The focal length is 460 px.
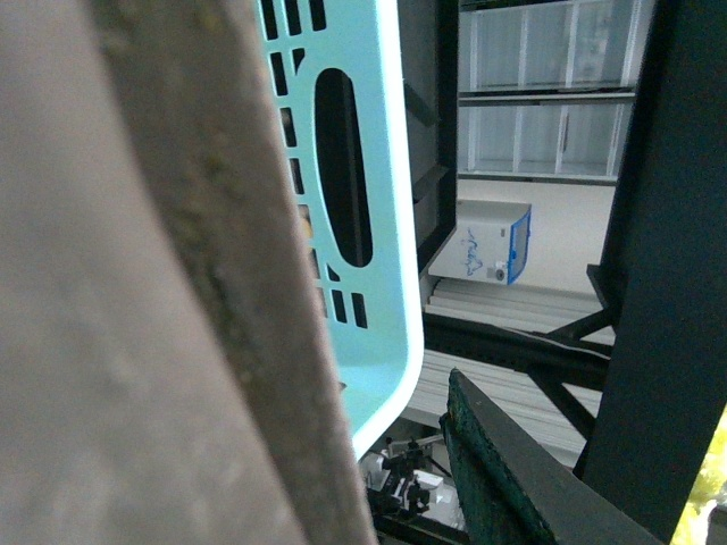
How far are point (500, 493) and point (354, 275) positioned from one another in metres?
0.203

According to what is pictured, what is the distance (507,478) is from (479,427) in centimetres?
1.1

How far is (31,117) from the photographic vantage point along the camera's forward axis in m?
0.102

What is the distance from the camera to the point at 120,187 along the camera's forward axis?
0.383 ft

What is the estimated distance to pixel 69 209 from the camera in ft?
0.349

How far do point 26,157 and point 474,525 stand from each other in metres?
0.122

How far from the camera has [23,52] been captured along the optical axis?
10.2 centimetres

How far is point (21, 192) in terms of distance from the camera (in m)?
0.098

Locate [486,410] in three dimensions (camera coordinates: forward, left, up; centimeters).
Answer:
(8.5, -2.3, -2.5)

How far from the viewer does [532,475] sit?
6.9cm

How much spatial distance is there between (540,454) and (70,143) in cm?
12.2

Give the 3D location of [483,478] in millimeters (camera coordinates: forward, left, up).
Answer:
(79, -21, -35)

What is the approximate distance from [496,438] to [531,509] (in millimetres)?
14

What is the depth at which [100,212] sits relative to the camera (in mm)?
112

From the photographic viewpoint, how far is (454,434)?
9.2 cm

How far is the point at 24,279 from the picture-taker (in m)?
0.098

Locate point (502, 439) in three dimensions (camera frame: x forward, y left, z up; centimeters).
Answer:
(7.7, -2.4, -2.8)
